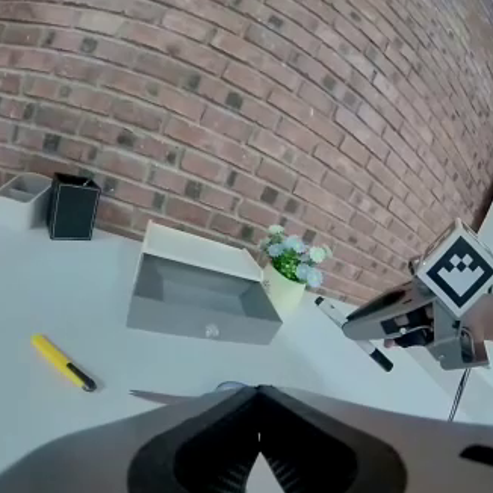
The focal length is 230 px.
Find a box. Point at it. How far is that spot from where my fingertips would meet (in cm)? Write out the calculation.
Where the fingertips would meet: at (267, 374), depth ≈ 11.0 cm
Box: at (195, 295), depth ≈ 42.6 cm
Ahead = object depth - fingertip depth = 42.6 - 11.0 = 31.6 cm
Right of the fingertips ≈ -11.4 cm
Down from the fingertips ≈ -0.4 cm
Distance = √(ahead² + right² + down²) = √(31.6² + (-11.4)² + (-0.4)²) = 33.6 cm
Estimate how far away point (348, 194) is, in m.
0.666
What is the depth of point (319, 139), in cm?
56.3
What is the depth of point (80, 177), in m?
0.409
